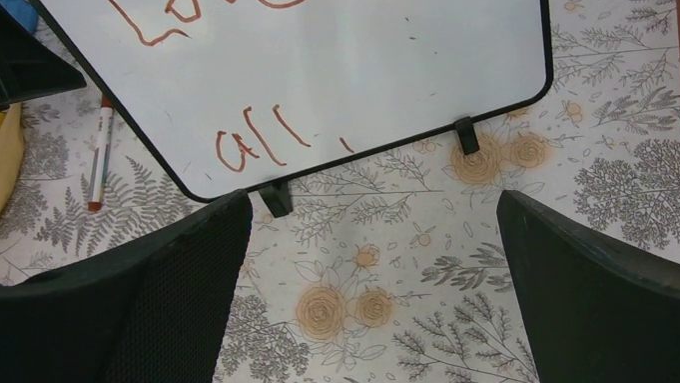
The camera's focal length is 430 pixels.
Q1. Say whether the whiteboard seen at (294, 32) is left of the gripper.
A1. yes

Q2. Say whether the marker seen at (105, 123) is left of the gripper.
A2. yes

